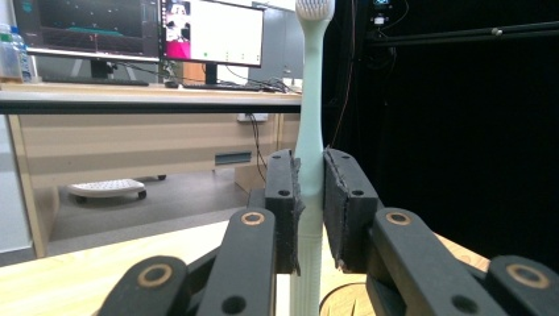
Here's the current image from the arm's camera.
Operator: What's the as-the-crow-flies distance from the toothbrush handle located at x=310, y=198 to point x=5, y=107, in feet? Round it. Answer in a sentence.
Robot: The distance from the toothbrush handle located at x=310, y=198 to point x=5, y=107 is 4 ft.
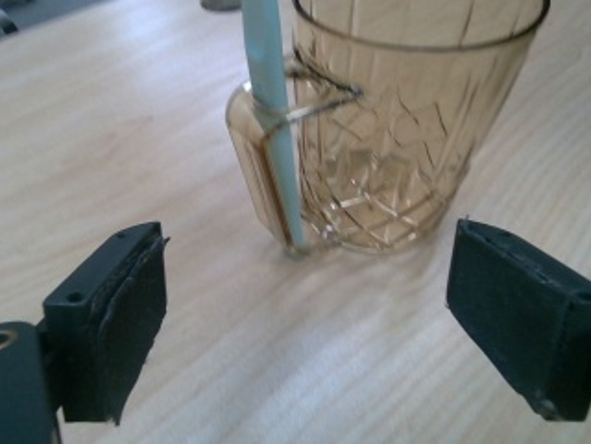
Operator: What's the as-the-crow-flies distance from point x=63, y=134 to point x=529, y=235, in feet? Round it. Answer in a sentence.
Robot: The distance from point x=63, y=134 to point x=529, y=235 is 1 ft.
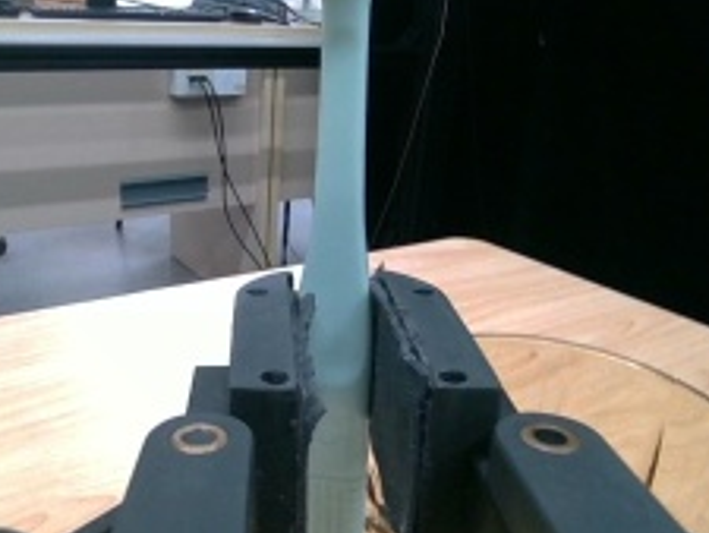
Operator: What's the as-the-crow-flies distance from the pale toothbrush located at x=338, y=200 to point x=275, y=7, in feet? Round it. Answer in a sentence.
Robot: The distance from the pale toothbrush located at x=338, y=200 to point x=275, y=7 is 6 ft.
